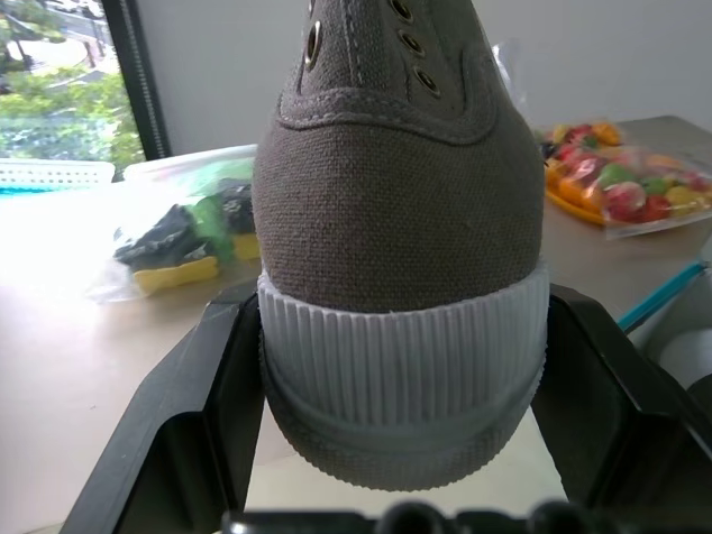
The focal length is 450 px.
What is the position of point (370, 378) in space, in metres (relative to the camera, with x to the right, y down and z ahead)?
(0.002, 0.016, 0.065)

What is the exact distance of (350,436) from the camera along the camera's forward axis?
0.227 feet

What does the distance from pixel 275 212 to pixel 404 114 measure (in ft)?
0.082

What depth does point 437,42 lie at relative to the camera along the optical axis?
0.238ft

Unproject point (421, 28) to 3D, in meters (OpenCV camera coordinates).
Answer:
(0.011, -0.039, 0.072)

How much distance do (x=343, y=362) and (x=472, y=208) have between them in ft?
0.099

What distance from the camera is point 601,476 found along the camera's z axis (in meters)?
0.066

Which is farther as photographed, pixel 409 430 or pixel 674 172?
pixel 674 172

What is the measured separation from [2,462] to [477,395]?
0.991ft

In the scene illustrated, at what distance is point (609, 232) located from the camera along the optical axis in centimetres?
45.9

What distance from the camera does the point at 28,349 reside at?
1.042ft

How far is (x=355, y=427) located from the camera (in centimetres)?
6.8

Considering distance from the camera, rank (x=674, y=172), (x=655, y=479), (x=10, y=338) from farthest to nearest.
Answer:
(x=674, y=172), (x=10, y=338), (x=655, y=479)

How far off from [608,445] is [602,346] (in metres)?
0.015

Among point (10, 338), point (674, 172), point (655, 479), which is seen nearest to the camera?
point (655, 479)

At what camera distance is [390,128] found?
65 mm

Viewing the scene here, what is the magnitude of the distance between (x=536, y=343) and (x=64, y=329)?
36.8 centimetres

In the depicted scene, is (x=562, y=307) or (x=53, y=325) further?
(x=53, y=325)

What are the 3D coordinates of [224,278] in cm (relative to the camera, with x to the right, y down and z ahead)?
(-11.9, 1.1, 39.9)

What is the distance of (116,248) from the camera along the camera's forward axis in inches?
13.93

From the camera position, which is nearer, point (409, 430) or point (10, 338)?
point (409, 430)

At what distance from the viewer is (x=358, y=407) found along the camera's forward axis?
6.7 cm

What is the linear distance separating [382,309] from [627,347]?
0.040 m
